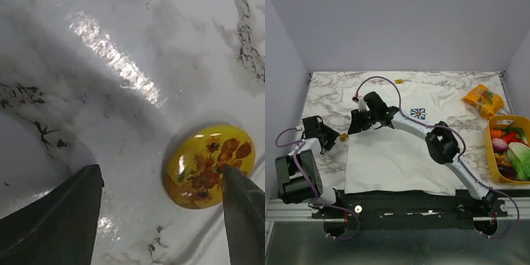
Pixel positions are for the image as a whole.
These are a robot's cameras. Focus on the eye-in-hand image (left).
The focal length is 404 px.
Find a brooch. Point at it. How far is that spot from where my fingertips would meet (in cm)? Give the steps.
Where the fingertips would meet: at (159, 175), depth ≈ 14.9 cm
Brooch: at (208, 164), depth ≈ 17.3 cm
Ahead = object depth - fingertip depth = 17.3 - 14.9 = 2.4 cm
Right of the fingertips ≈ 2.0 cm
Down from the fingertips ≈ -0.2 cm
Total distance = √(ahead² + right² + down²) = √(2.4² + 2.0² + (-0.2)²) = 3.1 cm
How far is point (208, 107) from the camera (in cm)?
16.9
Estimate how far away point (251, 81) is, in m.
0.176
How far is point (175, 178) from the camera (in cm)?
16.9
